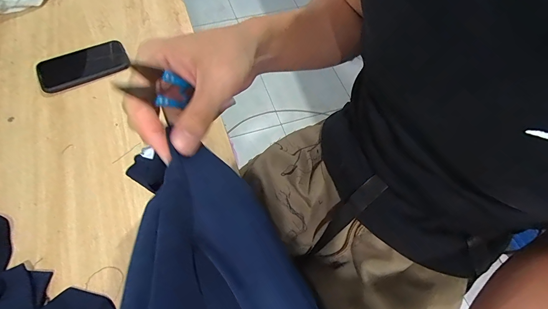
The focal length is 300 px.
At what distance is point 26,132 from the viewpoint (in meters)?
0.505

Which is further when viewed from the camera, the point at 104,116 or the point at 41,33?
the point at 41,33

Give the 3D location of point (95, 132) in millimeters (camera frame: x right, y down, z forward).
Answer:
(-301, -37, 511)

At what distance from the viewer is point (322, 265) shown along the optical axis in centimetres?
44.7

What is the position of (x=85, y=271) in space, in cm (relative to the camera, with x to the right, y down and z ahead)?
(-25.5, 15.7, 40.9)

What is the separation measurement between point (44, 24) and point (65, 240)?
48.3 centimetres

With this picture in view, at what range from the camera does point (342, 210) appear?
0.409 m

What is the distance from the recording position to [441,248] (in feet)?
1.217

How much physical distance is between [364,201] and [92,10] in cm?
68.4

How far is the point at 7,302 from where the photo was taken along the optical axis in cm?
37.5

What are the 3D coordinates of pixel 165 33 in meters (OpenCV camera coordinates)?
(-0.226, -0.251, 0.631)

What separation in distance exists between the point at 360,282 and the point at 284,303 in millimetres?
265

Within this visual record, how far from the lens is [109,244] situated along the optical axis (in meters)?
0.428

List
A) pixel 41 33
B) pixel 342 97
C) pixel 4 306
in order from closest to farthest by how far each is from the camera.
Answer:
1. pixel 4 306
2. pixel 41 33
3. pixel 342 97

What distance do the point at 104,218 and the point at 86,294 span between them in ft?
0.338

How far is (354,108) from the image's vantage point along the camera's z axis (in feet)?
1.426

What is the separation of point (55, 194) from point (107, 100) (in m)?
0.184

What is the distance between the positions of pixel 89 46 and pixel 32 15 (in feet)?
0.593

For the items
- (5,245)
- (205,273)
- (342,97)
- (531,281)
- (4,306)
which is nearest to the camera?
(205,273)

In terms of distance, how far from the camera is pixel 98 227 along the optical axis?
439 millimetres

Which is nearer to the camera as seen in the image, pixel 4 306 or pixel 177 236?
pixel 177 236

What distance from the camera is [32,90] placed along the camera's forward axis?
54.9cm

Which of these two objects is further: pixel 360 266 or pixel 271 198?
pixel 271 198
